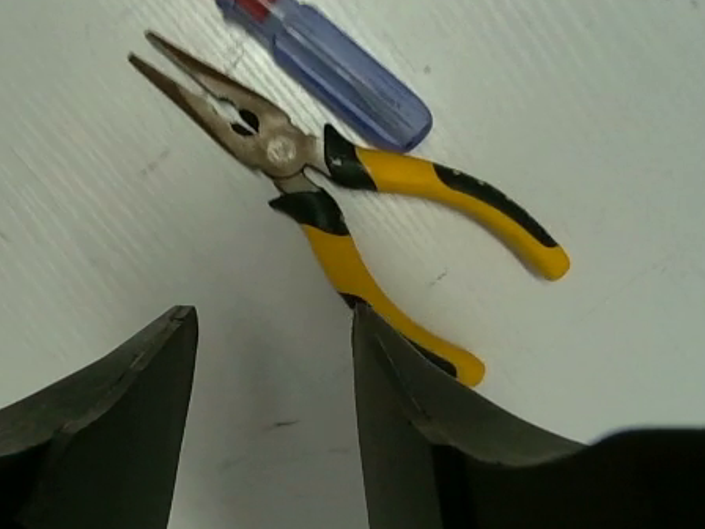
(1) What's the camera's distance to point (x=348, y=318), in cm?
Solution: 22.8 cm
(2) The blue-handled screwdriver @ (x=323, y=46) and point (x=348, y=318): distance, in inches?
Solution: 3.8 in
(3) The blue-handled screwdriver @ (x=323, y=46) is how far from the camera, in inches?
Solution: 7.9 in
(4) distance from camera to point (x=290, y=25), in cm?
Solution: 19.9 cm
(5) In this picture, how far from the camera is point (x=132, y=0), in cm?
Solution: 20.4 cm
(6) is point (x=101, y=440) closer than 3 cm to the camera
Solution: No
